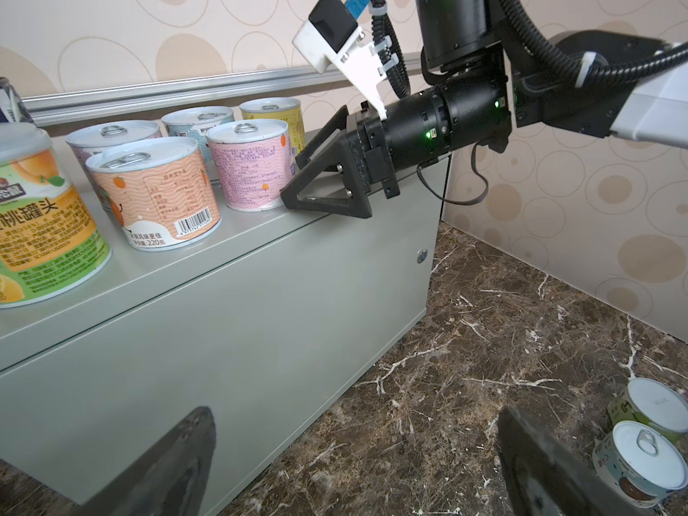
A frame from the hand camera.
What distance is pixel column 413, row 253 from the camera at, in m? 0.482 meters
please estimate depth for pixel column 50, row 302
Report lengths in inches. 7.7 inches
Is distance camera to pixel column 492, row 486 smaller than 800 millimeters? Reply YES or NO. YES
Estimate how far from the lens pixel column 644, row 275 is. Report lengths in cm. 60.8 centimeters
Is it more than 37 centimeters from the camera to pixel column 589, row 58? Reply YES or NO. NO
